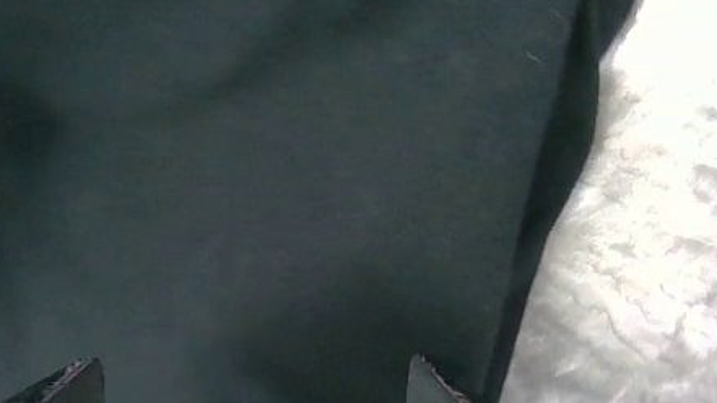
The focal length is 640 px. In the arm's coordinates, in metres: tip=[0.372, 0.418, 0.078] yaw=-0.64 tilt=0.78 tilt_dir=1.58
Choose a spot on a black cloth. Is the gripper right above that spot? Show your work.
Black cloth: at (273, 145)
Spot straight below the gripper: (336, 323)
Gap right in the picture ≈ -0.021 m
Gap up in the picture ≈ 0.049 m
Picture right, in the arm's axes = (cos(yaw), sin(yaw)) = (cos(-0.64), sin(-0.64)) = (0.802, -0.597)
Picture up, in the arm's axes = (-sin(yaw), cos(yaw)) = (0.597, 0.802)
Move = gap right × picture right + gap up × picture up = -0.021 × (0.802, -0.597) + 0.049 × (0.597, 0.802) = (0.012, 0.052) m
Goal = tip + move = (0.372, 0.418) + (0.012, 0.052) = (0.384, 0.470) m
Length of the move = √(0.012² + 0.052²) = 0.053 m
Lined up (within 0.02 m)? 0.053 ≥ 0.02, so no
